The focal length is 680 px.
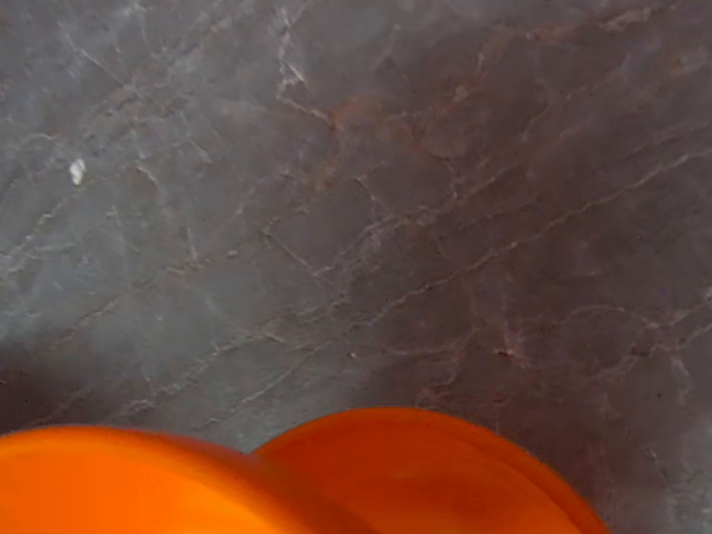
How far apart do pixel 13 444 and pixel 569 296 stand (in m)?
0.13

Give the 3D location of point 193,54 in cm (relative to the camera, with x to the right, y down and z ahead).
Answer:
(-4.7, -5.9, 24.0)

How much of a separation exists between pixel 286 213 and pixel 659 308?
11.4 centimetres

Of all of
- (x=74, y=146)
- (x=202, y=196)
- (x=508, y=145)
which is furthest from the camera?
(x=74, y=146)

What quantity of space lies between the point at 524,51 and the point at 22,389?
191mm

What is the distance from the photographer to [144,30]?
249 millimetres

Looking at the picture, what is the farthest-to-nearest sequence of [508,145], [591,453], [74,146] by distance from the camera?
[74,146]
[508,145]
[591,453]

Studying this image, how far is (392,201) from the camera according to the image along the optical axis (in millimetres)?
205

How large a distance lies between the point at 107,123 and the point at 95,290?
0.165 ft

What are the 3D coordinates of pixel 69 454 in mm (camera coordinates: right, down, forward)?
(-38, 25, 102)

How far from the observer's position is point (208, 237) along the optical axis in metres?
0.23

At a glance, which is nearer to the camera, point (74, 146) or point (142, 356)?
point (142, 356)

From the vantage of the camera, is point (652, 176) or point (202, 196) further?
point (202, 196)

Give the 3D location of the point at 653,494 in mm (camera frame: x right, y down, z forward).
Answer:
(78, 55, 162)

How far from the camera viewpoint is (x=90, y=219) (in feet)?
0.82

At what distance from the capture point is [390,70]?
0.21 meters

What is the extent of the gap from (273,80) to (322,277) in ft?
0.19

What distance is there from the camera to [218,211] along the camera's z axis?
0.753ft

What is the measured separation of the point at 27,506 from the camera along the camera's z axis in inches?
4.30

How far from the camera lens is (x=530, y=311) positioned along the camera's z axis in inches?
7.23

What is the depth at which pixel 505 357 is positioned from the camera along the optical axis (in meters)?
0.18

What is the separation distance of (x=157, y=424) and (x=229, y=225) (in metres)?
0.06
